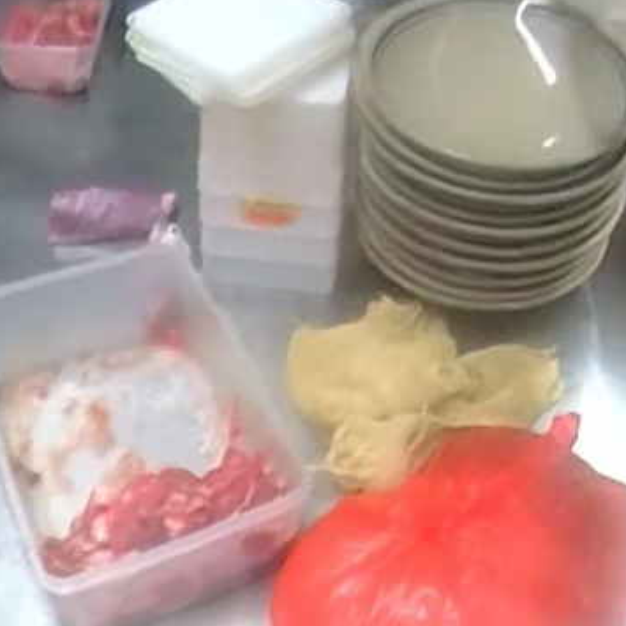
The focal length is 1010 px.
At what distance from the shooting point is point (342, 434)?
0.704 metres

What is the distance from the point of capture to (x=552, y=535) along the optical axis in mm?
589

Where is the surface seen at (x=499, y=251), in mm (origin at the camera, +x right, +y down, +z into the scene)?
(131, -43, 719)

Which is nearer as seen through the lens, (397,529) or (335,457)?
(397,529)

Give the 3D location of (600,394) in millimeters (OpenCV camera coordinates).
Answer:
(219, 62, 778)

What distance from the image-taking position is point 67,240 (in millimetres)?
856

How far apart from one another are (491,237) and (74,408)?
12.73 inches

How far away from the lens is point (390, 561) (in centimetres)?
56.7

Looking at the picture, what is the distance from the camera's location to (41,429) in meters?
0.730

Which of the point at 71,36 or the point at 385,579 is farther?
the point at 71,36

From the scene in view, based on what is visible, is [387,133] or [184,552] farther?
[387,133]

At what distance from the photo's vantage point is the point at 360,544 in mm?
584

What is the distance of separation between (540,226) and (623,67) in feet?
0.417

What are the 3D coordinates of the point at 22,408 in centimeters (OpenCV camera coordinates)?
(-21.3, 7.0, 73.4)

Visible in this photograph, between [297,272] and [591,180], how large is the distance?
0.247m

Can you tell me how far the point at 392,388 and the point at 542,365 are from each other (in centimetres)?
11.8

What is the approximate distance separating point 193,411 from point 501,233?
0.251 metres

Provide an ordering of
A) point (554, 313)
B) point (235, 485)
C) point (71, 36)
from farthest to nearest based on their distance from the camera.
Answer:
point (71, 36) > point (554, 313) > point (235, 485)

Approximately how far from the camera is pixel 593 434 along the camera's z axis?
2.463 ft

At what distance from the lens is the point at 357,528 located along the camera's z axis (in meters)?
0.591

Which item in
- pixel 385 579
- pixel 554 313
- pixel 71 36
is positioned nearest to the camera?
pixel 385 579

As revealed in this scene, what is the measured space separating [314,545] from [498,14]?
0.416 meters

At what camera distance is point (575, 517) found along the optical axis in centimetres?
60.3
